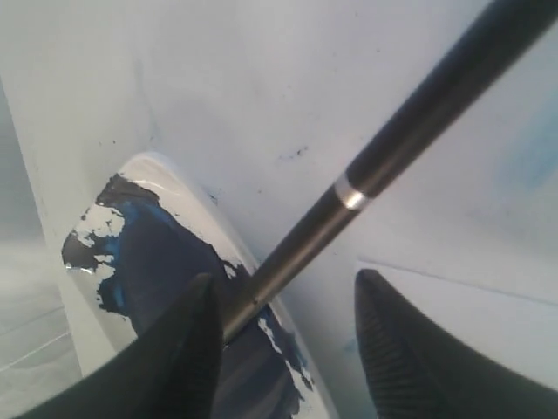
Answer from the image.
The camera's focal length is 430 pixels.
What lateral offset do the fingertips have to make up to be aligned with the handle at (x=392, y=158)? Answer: right: 0.02 m
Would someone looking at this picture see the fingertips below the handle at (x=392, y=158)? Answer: yes
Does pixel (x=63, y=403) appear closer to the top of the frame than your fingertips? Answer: no
